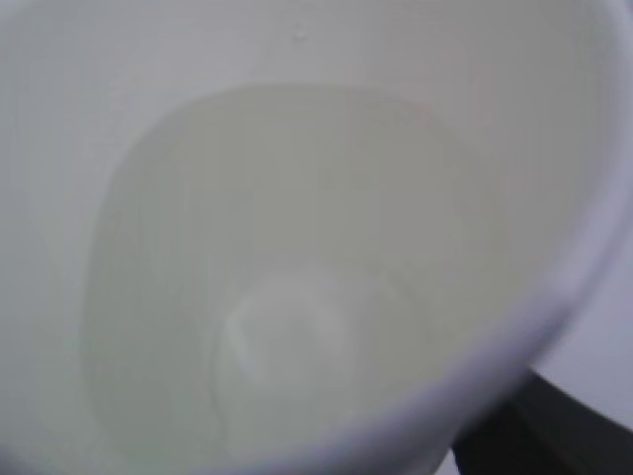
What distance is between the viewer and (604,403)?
20.6 cm

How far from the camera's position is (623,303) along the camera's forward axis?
0.775ft
